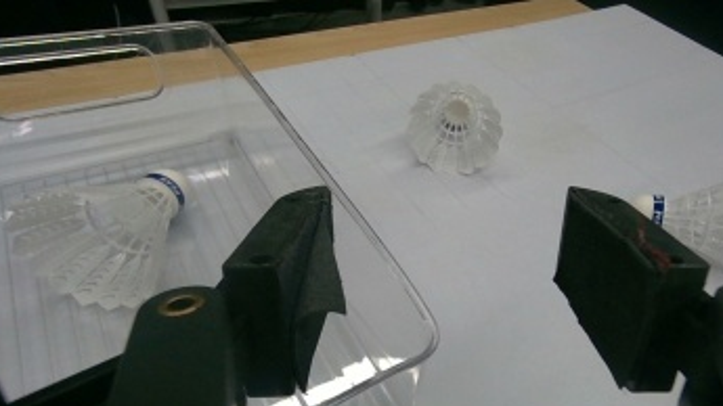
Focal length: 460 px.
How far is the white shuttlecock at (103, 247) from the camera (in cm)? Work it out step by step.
Actual size ≈ 5.8 cm
Endpoints: (93, 186), (114, 306)
Size in the image = √((114 − 93)² + (306 − 186)²) = 122 px
Depth = focal length × actual size / size in the image = 460 × 5.8 / 122 = 21.9 cm
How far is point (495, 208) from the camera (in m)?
0.305
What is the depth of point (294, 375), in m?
0.084
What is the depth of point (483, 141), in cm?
32.1
